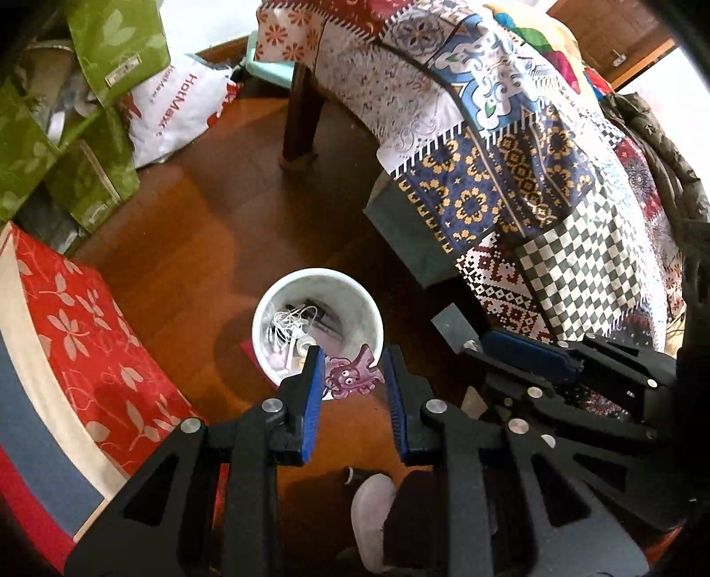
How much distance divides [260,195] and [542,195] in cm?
55.3

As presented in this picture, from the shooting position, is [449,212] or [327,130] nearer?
[449,212]

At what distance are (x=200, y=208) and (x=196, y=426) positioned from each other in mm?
598

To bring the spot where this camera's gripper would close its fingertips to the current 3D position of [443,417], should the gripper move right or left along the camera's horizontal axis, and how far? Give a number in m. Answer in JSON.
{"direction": "right", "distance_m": 0.026}

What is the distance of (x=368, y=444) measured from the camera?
1.780 feet

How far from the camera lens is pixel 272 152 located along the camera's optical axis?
604 mm

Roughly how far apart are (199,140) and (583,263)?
84.2 cm

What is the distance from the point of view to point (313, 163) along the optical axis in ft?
2.060

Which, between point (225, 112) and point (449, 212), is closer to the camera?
point (449, 212)

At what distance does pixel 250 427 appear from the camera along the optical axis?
0.065 m

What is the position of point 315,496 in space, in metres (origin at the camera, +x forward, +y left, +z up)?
(0.482, 0.090, -0.475)

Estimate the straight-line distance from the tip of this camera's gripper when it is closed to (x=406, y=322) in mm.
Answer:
498

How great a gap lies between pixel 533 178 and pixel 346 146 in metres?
0.551

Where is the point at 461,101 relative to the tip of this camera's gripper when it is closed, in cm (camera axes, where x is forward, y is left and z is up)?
(7.1, -10.3, 21.4)

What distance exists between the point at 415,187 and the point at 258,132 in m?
0.561

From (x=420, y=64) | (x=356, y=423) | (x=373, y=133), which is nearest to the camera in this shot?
(x=420, y=64)

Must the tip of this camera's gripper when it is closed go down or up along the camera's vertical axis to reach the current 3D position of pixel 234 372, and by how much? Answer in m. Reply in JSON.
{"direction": "down", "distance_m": 0.133}

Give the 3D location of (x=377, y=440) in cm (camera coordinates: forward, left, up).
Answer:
(55.0, -5.2, -34.8)

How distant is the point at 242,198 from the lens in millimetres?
561

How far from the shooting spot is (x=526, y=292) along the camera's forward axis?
0.289m

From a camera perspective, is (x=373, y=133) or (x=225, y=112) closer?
(x=373, y=133)

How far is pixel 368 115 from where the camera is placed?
289 millimetres

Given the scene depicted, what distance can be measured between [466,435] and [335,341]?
45.9cm

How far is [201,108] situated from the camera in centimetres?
50.2

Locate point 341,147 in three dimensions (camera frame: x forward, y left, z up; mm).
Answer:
(662, 35, 376)

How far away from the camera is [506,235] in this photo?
0.924 feet

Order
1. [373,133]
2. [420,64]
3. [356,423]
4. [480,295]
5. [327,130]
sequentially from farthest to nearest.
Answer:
[327,130] > [356,423] > [480,295] > [373,133] > [420,64]
